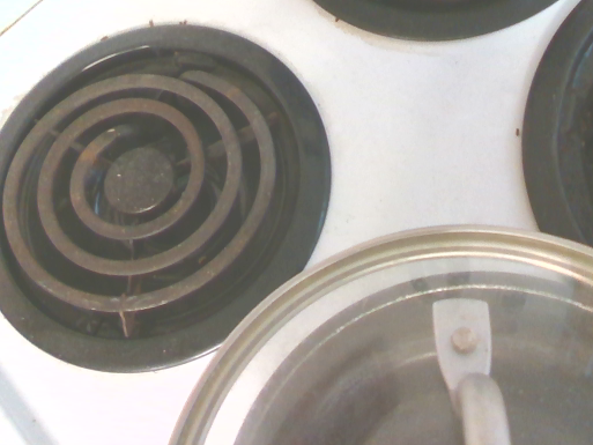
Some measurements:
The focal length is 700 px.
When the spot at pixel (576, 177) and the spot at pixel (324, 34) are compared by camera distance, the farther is the spot at pixel (324, 34).
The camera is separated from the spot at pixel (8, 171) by 0.368 m.
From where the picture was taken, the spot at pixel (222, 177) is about 0.344 m away.
